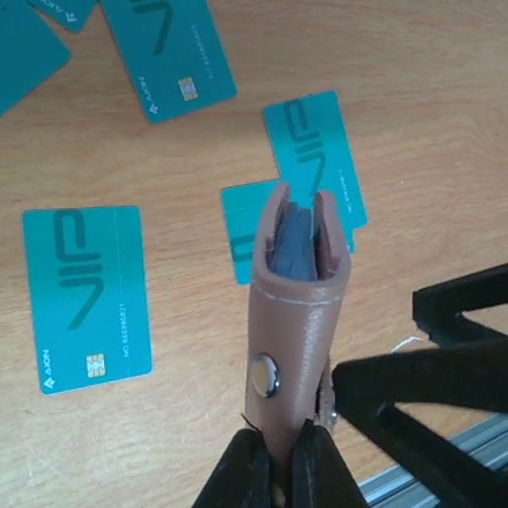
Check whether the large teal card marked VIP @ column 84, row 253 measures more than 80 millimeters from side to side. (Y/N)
N
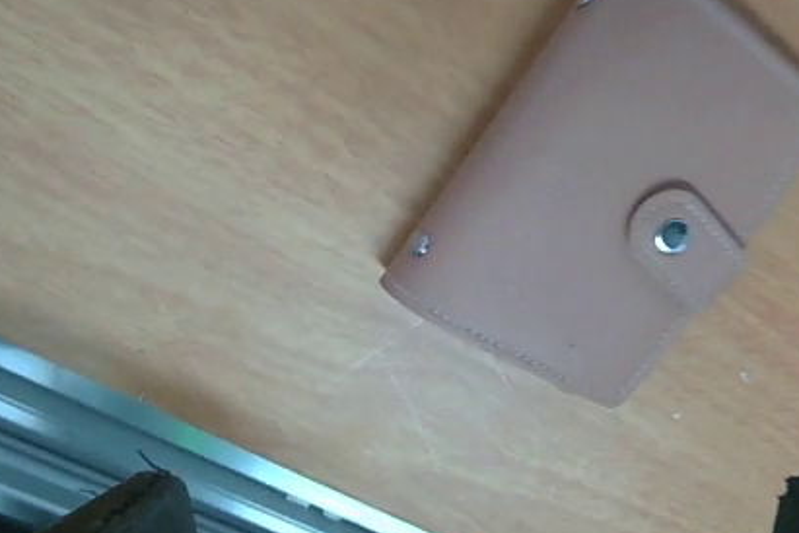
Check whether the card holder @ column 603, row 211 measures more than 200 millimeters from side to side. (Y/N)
N
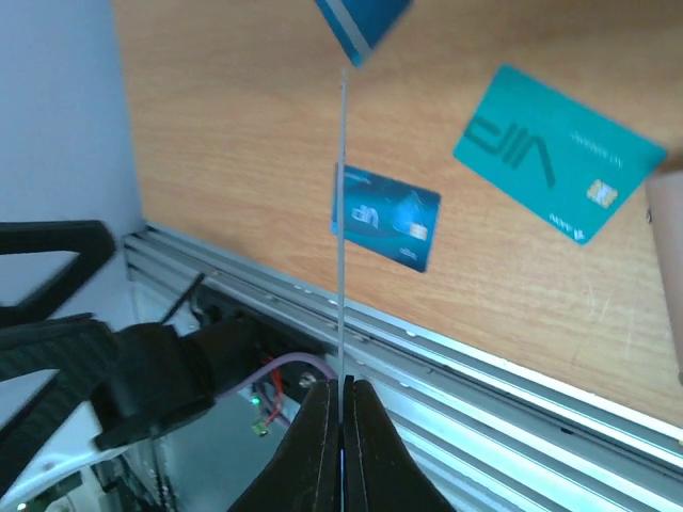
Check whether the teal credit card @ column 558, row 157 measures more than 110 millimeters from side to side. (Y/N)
N
